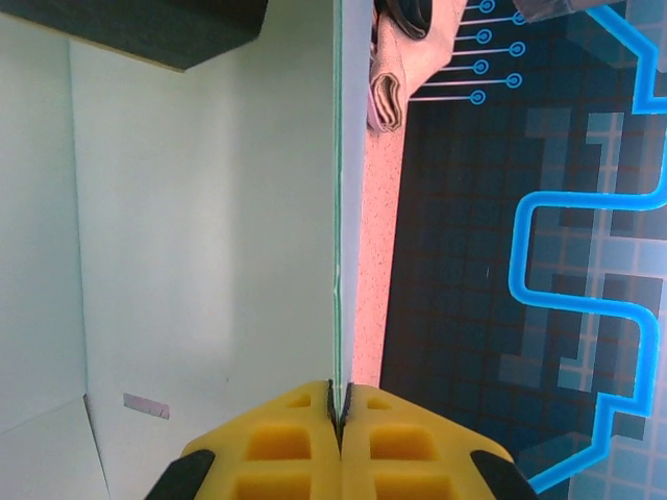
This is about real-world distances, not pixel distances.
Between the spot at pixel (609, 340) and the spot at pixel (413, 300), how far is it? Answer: ~0.219 metres
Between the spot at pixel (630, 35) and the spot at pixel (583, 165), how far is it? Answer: ~0.143 metres
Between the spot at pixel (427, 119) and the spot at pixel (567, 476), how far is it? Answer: ~0.452 metres
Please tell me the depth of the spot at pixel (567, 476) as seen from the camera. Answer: ~0.459 metres
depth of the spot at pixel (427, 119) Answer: ~0.515 metres
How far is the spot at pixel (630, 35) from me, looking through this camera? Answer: ~0.436 metres
